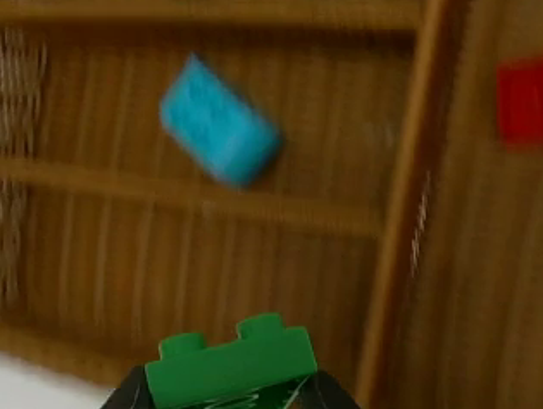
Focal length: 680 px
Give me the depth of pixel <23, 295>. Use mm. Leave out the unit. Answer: 427
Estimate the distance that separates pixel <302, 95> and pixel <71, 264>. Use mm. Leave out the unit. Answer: 176
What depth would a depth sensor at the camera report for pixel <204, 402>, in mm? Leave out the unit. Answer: 147
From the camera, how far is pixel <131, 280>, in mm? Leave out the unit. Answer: 393
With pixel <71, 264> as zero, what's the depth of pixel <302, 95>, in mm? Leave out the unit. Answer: -56
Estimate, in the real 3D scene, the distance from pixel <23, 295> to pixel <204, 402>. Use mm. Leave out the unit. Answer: 316
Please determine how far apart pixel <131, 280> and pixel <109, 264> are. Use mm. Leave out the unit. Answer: 19
